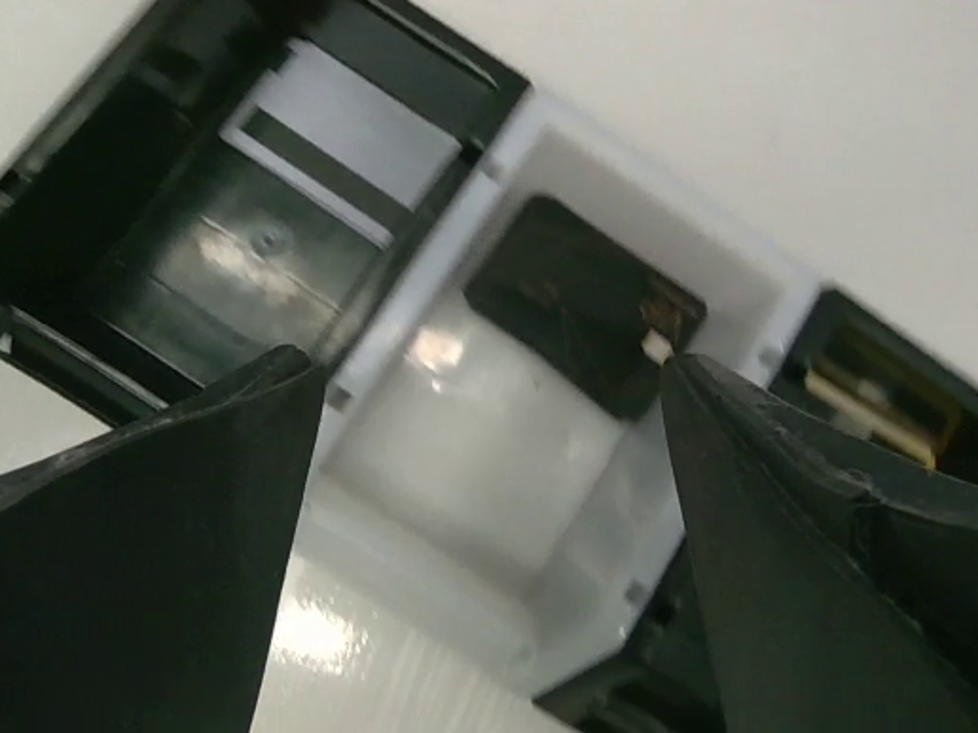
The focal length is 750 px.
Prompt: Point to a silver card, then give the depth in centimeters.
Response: (347, 137), 31.8 cm

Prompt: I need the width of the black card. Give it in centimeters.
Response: That'd be about 7.5 cm.

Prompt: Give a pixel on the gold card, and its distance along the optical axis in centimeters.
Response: (887, 429), 26.9 cm

